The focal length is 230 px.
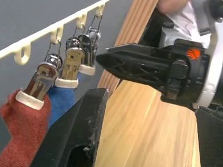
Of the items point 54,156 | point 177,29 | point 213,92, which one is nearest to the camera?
point 54,156

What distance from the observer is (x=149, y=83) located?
0.658 feet

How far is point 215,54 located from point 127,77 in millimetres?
78

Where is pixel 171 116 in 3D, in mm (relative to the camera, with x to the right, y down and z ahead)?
(164, 91, 595)

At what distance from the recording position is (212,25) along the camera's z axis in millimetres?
168

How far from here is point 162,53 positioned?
0.196m

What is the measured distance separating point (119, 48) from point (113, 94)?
0.439 meters

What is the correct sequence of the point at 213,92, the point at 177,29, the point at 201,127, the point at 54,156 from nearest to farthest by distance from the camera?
1. the point at 54,156
2. the point at 201,127
3. the point at 213,92
4. the point at 177,29

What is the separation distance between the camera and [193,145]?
1.718 feet

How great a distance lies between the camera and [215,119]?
82mm

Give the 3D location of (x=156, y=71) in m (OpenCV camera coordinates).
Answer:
(0.038, -0.010, 0.190)

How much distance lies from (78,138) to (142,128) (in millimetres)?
495

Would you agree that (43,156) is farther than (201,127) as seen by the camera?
No

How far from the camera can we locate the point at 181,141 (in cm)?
52.9

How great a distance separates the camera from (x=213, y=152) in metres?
0.078

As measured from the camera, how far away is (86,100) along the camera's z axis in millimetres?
83

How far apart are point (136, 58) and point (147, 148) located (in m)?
0.347

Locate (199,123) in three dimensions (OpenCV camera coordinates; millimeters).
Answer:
(40, 18, 97)

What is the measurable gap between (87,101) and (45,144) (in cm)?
2.3

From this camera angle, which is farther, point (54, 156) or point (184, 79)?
point (184, 79)

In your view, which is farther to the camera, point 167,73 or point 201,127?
point 167,73

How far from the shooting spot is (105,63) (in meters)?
0.204

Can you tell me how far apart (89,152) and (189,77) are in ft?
0.457
